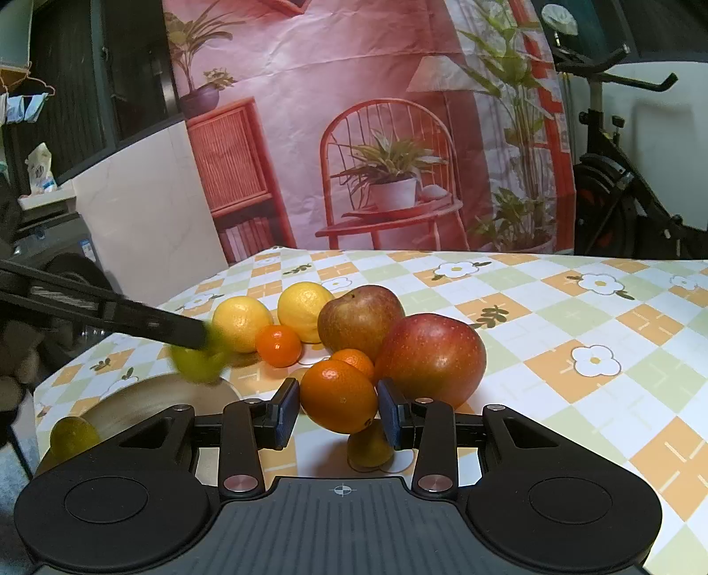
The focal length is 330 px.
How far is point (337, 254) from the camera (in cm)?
56.2
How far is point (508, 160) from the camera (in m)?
0.89
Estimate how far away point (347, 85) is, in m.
0.76
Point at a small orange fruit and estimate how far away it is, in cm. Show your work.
Location: (337, 396)
Edge pixels: (303, 377), (374, 417)
Size in pixels = sqrt((374 - 303)^2 + (417 - 377)^2) = 81 px
True size ≈ 3.7 cm
Depth = focal length * true size / size in pixels = 330 * 3.7 / 81 = 15.1 cm
